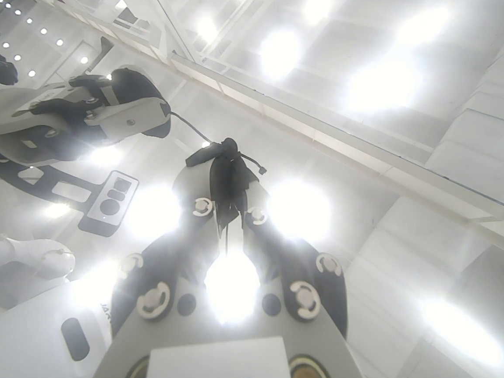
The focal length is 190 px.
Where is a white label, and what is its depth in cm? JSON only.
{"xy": [253, 368], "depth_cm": 5.2}
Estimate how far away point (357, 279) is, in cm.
343.1
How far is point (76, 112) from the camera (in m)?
0.133
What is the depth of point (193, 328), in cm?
6.0
